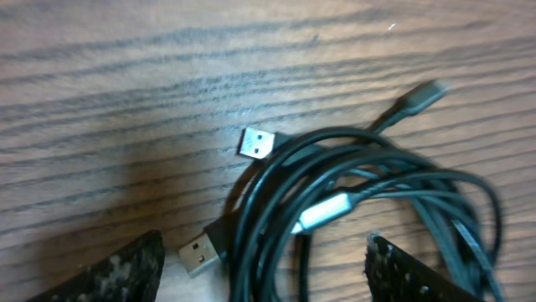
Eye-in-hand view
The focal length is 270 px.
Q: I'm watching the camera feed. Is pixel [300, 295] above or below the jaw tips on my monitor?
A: below
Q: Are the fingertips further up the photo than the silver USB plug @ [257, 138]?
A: no
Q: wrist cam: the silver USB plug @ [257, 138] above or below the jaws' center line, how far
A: up: 0.025 meters
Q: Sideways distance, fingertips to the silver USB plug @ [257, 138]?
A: left: 0.004 meters
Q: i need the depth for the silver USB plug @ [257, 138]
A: 0.117 meters
